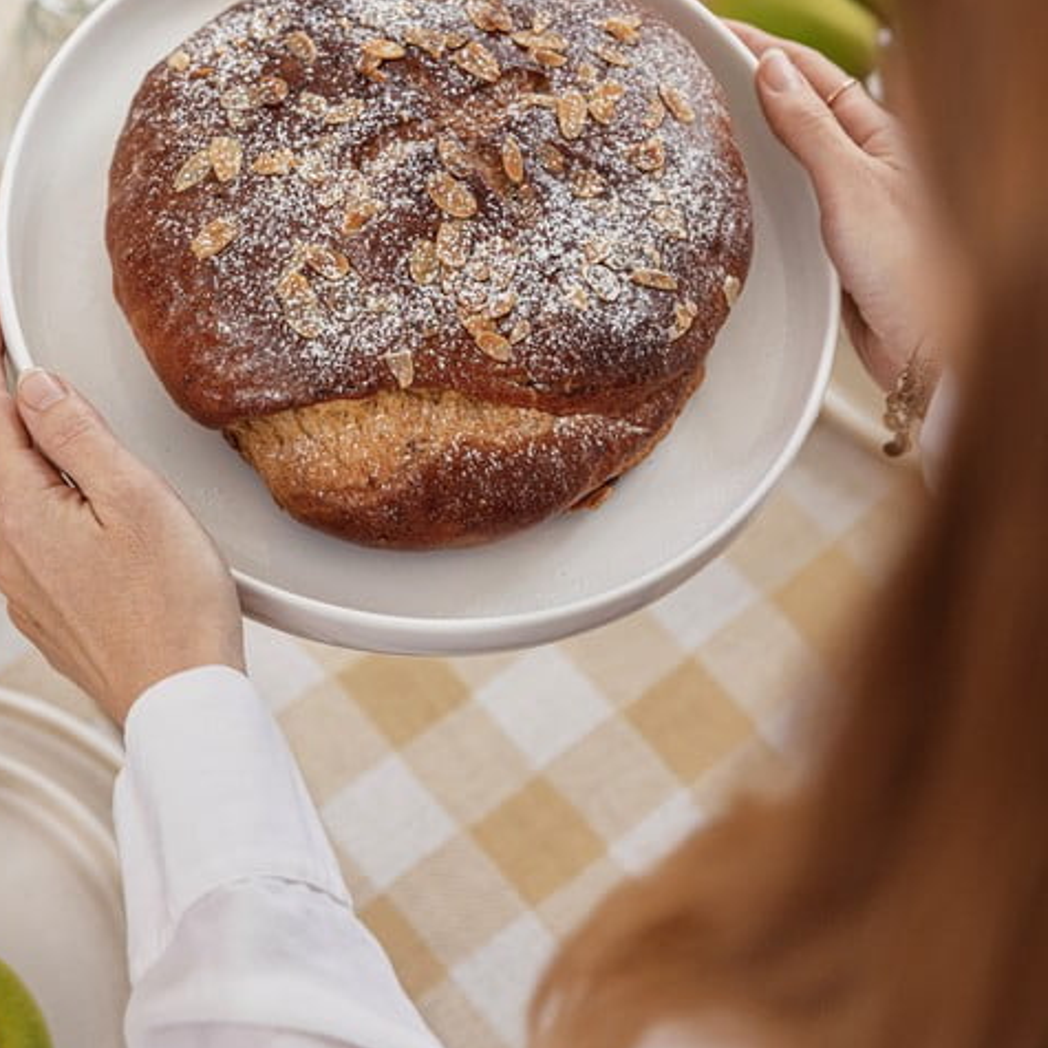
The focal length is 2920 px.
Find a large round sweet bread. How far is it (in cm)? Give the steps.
Position in the image: (433, 239)
Opposite edges: (111, 252), (746, 221)
Size in pixels = sqrt((746 - 111)^2 + (252 - 221)^2) = 636 px
Real size: about 22.2 cm
Depth = focal length * real size / size in pixels = 2920 * 22.2 / 636 = 101.9 cm
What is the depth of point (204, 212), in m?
1.022
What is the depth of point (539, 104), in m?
1.035
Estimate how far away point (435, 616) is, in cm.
101.8
